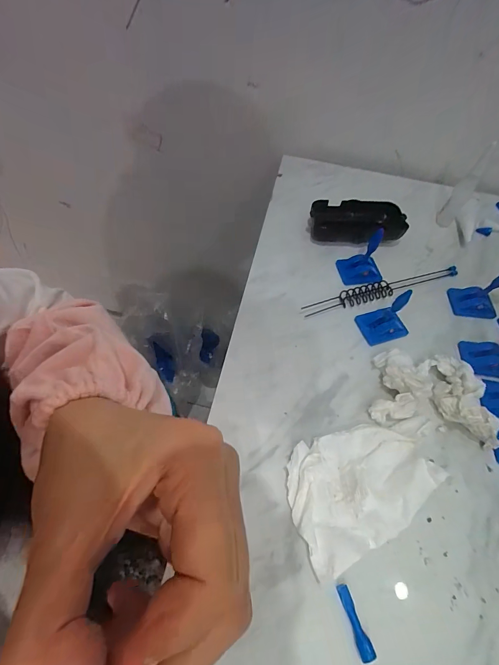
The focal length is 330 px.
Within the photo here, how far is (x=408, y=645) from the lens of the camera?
203mm

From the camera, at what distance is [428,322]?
1.092 ft

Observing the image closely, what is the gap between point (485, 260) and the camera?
1.240ft

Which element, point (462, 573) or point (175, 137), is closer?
point (462, 573)

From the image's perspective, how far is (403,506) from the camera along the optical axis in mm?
229

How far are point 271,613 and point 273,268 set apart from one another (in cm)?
28.9

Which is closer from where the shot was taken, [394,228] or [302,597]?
[302,597]

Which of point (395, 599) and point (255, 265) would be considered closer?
point (395, 599)

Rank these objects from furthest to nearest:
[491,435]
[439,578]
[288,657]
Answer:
[491,435] → [439,578] → [288,657]

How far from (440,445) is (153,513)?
0.238 metres

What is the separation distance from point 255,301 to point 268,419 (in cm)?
12.1

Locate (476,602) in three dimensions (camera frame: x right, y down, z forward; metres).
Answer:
(0.151, 0.180, 0.216)

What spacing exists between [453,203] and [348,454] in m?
0.331

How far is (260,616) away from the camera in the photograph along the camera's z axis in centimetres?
20.6

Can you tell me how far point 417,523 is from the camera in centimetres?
23.9

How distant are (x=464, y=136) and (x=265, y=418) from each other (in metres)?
0.418

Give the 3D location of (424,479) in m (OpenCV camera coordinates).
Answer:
(0.127, 0.107, 0.236)

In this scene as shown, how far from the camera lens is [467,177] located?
0.368m

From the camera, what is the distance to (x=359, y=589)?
0.219 m

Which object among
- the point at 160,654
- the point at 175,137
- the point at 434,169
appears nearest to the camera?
the point at 160,654

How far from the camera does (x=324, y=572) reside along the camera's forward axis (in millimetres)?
211

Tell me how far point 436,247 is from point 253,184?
0.358 metres

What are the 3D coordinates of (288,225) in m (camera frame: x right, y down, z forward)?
(0.047, -0.127, 0.387)
